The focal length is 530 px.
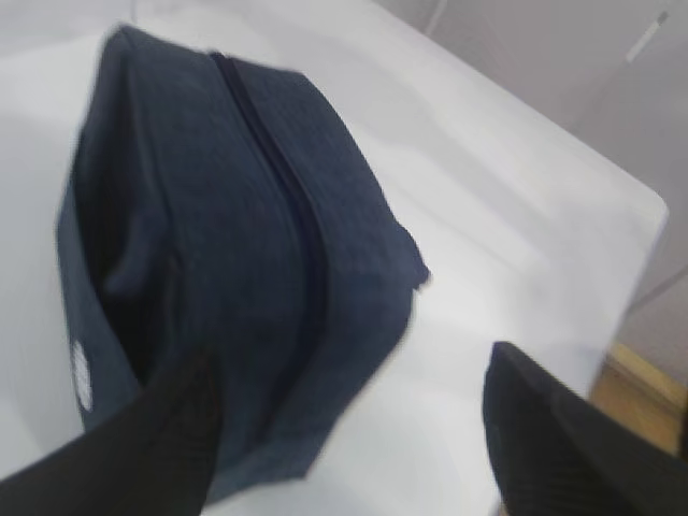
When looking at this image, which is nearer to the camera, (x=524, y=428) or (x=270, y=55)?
(x=524, y=428)

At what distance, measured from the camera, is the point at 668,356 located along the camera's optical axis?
1.23m

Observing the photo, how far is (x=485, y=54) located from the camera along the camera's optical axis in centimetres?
88.1

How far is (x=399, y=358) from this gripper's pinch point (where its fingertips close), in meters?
0.29

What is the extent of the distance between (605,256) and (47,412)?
0.52 meters

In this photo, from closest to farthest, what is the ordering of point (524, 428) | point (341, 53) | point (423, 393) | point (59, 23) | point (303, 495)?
1. point (524, 428)
2. point (303, 495)
3. point (423, 393)
4. point (59, 23)
5. point (341, 53)

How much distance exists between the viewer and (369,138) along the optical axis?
0.55m

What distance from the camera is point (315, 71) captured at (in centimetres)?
58.6

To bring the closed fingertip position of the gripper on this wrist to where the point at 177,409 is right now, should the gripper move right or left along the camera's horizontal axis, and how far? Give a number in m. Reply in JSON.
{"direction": "left", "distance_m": 0.031}

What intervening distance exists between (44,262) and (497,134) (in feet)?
1.61

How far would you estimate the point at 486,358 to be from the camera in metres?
0.43

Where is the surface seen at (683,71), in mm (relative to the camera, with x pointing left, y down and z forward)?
(-493, -246, 776)

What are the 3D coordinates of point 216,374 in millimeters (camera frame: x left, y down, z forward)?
(27, 29, 113)

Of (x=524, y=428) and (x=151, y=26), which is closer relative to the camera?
(x=524, y=428)

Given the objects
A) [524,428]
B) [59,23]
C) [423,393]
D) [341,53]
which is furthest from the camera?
[341,53]

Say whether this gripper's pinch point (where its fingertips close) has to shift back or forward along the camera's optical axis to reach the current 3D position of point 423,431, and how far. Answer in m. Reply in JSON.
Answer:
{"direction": "forward", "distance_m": 0.257}

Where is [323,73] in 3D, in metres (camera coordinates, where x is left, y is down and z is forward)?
(0.024, -0.185, 0.588)

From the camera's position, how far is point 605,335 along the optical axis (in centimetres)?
49.7

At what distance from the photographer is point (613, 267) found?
0.56 metres

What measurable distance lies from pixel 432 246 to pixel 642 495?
425 millimetres

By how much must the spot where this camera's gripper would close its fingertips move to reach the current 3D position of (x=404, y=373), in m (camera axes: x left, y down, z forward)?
(-0.043, 0.069, 0.279)

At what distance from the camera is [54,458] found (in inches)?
2.96

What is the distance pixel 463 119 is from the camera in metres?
0.63

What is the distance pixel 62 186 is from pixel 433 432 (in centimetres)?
32.7

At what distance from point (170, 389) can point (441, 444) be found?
0.32 metres

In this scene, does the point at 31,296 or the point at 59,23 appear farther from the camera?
the point at 59,23

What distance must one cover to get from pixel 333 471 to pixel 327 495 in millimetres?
15
